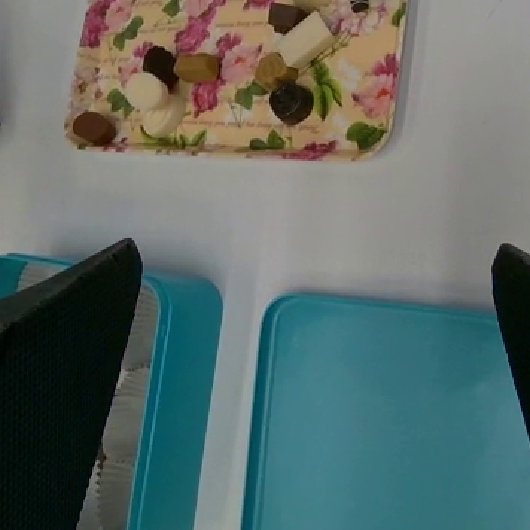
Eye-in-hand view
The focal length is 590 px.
After rotating the image a quarter turn to the left, would the tan candy at pixel (198,67) sit above or below the dark brown candy at pixel (291,101)?
A. above
B. below
B
If the tan candy at pixel (198,67) drifted to the left in the image and the white candy at pixel (301,45) didn't move, would the two get closer horizontally?
A. yes
B. no
B
